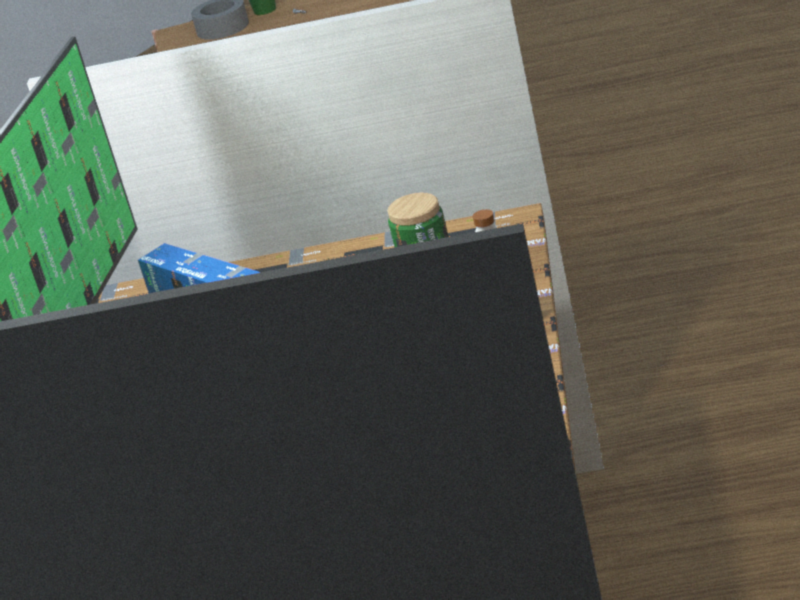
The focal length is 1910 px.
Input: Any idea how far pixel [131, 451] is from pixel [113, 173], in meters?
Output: Around 0.87 metres.
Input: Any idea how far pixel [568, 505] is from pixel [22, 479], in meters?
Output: Around 0.64 metres.
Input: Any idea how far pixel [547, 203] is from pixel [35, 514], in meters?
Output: Around 1.33 metres.
